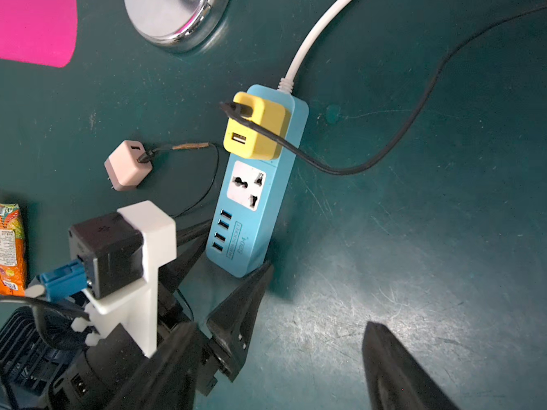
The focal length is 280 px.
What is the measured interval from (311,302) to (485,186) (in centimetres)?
16.4

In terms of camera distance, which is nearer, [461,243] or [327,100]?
[461,243]

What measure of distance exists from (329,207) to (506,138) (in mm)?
133

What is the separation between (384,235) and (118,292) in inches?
7.82

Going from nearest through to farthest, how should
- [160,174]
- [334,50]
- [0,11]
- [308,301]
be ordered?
[0,11]
[334,50]
[308,301]
[160,174]

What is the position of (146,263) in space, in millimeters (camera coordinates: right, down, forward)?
(-82, 35, 182)

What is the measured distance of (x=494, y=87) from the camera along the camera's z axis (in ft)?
0.62

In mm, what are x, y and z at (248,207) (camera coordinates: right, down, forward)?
(-21, 1, 243)

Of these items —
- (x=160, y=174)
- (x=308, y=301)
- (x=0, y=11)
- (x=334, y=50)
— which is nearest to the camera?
(x=0, y=11)

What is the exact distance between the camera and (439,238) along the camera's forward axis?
0.21 m

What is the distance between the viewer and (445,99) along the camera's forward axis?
0.20 m

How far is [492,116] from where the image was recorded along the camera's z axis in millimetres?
191

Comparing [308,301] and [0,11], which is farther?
[308,301]

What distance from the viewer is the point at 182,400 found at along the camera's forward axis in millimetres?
90

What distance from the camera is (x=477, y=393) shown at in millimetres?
212

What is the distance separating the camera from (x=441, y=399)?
0.07 m

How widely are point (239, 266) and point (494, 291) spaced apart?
0.20 metres

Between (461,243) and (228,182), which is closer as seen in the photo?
(461,243)

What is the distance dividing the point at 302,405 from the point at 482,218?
22.1cm

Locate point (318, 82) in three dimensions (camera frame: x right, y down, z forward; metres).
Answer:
(0.041, -0.103, 0.241)

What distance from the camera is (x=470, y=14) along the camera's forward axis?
0.624ft

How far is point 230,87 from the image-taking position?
28.3cm

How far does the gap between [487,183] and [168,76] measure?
33.1cm
